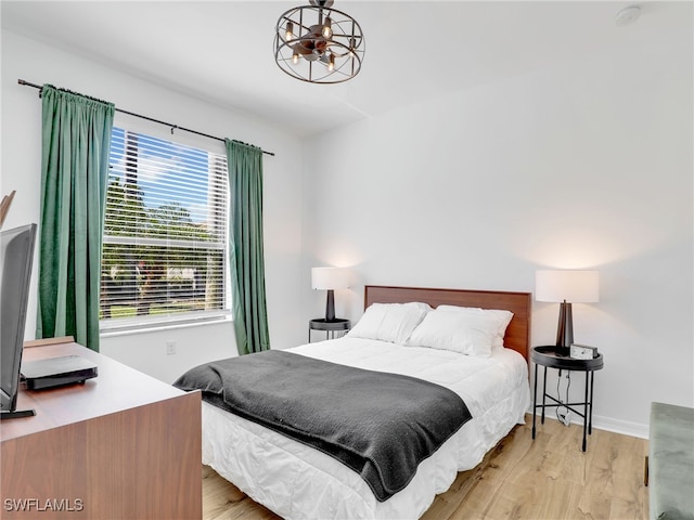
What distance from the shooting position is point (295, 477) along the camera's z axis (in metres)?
1.67

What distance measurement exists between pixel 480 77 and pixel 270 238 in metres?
2.60

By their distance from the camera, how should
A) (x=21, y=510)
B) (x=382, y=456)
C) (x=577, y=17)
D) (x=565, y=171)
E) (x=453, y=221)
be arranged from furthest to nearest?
(x=453, y=221) > (x=565, y=171) > (x=577, y=17) > (x=382, y=456) > (x=21, y=510)

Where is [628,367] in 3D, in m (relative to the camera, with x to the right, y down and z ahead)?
(1.99, 0.76, 2.72)

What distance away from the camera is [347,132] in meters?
4.30

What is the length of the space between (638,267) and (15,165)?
4.31 m

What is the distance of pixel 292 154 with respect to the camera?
15.1 feet

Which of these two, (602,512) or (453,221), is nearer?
(602,512)

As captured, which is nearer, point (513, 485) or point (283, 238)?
point (513, 485)

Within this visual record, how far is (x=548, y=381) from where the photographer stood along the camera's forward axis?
10.0ft

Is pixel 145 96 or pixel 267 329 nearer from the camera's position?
pixel 145 96

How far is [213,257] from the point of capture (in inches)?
150

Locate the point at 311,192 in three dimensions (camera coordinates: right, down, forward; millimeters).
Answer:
(-425, -817, 4637)

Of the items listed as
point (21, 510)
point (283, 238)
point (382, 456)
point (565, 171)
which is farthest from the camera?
point (283, 238)

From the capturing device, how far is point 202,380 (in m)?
2.23

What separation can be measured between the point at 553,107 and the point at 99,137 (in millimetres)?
3489

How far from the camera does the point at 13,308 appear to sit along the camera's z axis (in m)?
0.90

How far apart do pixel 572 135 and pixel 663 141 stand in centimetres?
55

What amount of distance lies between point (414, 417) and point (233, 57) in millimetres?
2775

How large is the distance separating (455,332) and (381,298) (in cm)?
113

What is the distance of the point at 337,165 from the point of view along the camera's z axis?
14.4ft

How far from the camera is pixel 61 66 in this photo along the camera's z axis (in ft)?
9.16

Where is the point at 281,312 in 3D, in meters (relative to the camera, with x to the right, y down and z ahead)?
(-0.75, 0.60, 4.39)
